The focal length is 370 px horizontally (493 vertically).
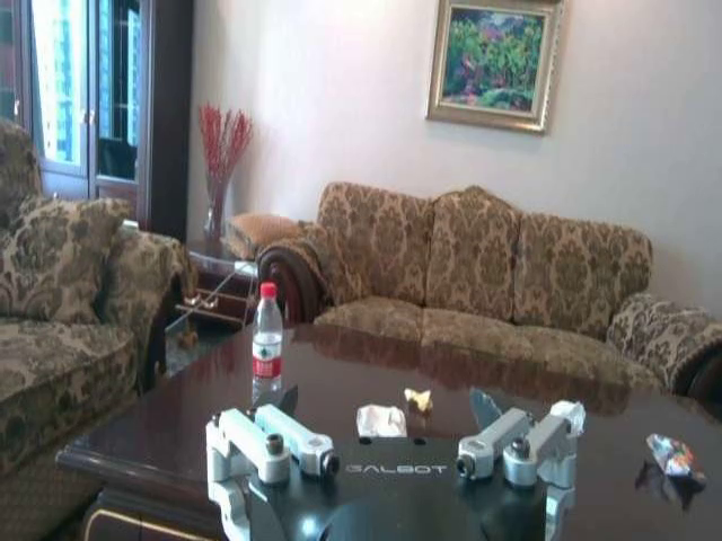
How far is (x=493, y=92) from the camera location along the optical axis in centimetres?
246.9

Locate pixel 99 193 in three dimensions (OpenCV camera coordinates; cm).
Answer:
(-182.0, -41.2, 247.5)

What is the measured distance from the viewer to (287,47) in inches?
103.97

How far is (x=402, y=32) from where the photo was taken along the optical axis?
2.519m

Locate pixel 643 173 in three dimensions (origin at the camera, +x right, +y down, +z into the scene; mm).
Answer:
(1812, -493, 2372)

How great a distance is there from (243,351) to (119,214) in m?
0.759

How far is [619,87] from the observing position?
234.7 centimetres

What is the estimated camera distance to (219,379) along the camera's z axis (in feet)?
2.946

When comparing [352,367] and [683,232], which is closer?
[352,367]

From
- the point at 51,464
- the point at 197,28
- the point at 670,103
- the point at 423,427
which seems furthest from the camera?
the point at 197,28

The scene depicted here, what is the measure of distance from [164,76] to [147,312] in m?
1.694

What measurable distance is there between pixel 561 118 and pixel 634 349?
121.1cm

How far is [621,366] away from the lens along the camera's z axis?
1.660 meters

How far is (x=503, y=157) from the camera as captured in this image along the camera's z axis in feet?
8.208

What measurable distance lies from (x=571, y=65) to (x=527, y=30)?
33.6 cm

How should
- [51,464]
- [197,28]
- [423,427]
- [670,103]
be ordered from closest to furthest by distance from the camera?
1. [423,427]
2. [51,464]
3. [670,103]
4. [197,28]

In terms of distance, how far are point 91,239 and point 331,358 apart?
0.958m

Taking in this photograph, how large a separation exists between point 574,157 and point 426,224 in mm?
1069

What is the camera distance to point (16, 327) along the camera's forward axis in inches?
44.29

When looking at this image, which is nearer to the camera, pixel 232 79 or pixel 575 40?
pixel 575 40

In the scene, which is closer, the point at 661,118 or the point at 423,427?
the point at 423,427

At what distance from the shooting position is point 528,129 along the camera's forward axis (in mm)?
2443

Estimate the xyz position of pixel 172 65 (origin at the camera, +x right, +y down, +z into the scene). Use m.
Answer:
(-1.356, -1.088, 2.533)
